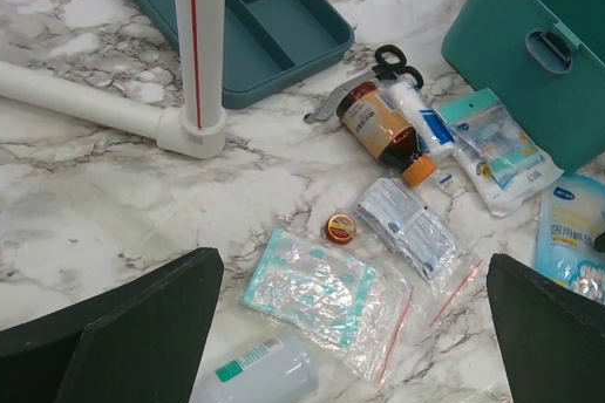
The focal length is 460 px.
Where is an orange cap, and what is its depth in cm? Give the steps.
Location: (419, 171)
Endpoints: (407, 181), (432, 159)
Size in pixels = √((432 − 407)² + (181 − 159)²) = 33 px
Physical size ≈ 2.9 cm
Distance = focal length × physical size ÷ size in pixels = 460 × 2.9 ÷ 33 = 40.4 cm
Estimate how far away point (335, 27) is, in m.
0.466
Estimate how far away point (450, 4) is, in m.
0.564
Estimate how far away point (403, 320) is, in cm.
37.5
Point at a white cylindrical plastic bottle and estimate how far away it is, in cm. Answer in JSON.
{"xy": [260, 383], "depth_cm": 28.5}
